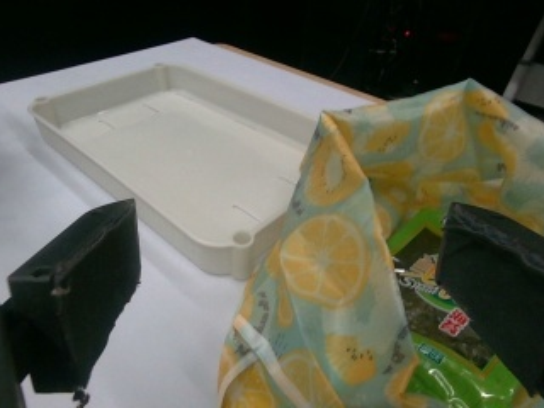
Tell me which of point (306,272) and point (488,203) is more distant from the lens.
Point (488,203).
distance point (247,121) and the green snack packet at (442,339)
Roughly 32.4 centimetres.
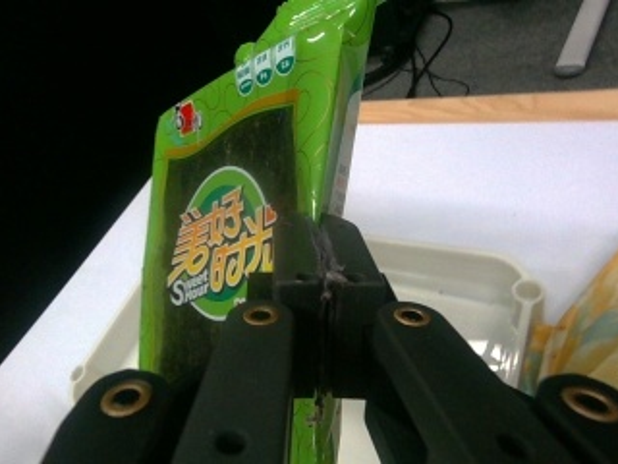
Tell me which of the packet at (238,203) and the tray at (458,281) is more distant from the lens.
The tray.
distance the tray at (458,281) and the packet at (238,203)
Roughly 21.0 centimetres.
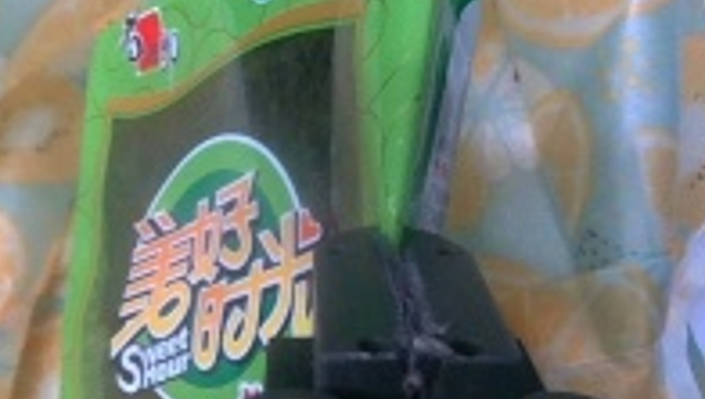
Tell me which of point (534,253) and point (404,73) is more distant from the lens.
Point (534,253).
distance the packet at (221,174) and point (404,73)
Roughly 6.1 centimetres.
